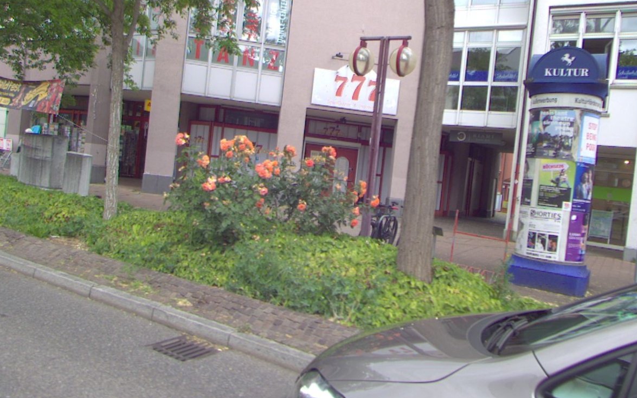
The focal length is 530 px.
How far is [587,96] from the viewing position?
9208mm

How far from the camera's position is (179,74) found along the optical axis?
17236 mm

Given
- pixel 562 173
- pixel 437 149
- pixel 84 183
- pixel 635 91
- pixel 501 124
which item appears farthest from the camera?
pixel 501 124

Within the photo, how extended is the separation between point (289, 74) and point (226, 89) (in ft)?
6.96

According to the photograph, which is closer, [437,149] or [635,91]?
[437,149]

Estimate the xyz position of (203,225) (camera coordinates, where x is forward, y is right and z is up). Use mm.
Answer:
(6360, -1366, -300)

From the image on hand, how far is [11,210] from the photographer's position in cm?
826

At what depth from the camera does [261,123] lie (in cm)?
2080

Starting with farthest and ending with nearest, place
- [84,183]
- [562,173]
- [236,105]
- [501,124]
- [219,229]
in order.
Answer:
[236,105], [501,124], [84,183], [562,173], [219,229]

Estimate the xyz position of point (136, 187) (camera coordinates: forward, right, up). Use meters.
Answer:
(19.21, -6.50, 0.40)

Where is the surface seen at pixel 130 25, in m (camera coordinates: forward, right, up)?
(10.71, -3.79, 3.38)

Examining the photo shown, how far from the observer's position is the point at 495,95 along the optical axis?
21701 mm

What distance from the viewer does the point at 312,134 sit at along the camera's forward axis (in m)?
21.2

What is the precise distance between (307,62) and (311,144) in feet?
13.2

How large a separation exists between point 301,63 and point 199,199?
12146 mm

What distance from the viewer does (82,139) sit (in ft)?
71.9

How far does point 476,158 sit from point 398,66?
1753cm

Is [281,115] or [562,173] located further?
[281,115]

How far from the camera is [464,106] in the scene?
18427 millimetres

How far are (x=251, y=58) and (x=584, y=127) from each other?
1142 cm

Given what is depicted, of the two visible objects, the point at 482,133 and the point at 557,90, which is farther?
the point at 482,133

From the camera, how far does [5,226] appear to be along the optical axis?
8.09m

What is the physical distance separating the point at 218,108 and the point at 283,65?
3853 mm
